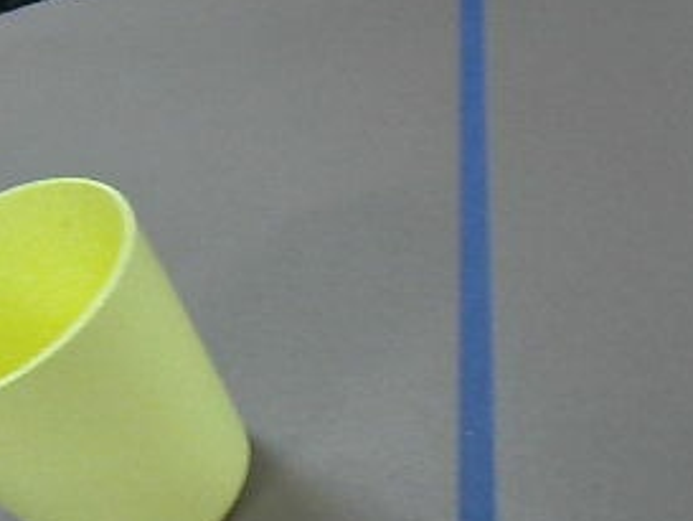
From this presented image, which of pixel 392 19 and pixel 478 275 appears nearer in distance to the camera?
pixel 478 275

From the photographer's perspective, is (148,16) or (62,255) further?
(148,16)

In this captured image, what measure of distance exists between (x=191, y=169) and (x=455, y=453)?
0.183 meters

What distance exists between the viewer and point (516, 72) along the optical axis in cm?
41.6

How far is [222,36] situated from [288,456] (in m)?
0.232

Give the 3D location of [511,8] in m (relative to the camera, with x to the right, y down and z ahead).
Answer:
(0.062, -0.094, 0.442)

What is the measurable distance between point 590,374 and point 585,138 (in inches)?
3.80

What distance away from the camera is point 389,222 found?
387mm

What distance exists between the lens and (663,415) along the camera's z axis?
295 millimetres

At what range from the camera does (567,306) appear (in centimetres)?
33.2

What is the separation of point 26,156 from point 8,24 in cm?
12.0

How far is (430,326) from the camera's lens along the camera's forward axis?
349 mm

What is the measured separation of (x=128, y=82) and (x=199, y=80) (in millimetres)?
39

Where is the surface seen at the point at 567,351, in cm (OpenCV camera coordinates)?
(6.1, 2.5, 32.1)

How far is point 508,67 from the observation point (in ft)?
1.375

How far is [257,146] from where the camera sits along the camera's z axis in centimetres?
44.5

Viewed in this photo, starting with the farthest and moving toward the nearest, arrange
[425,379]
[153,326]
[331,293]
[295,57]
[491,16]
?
[295,57]
[491,16]
[331,293]
[425,379]
[153,326]

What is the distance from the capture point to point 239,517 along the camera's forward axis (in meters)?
0.332

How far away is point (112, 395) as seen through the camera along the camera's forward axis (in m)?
0.301

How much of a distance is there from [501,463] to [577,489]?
0.024 meters

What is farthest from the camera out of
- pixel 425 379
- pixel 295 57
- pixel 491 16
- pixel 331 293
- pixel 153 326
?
pixel 295 57

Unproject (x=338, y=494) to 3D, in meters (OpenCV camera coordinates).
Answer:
(-0.002, 0.064, 0.322)

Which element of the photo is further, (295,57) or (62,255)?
(295,57)
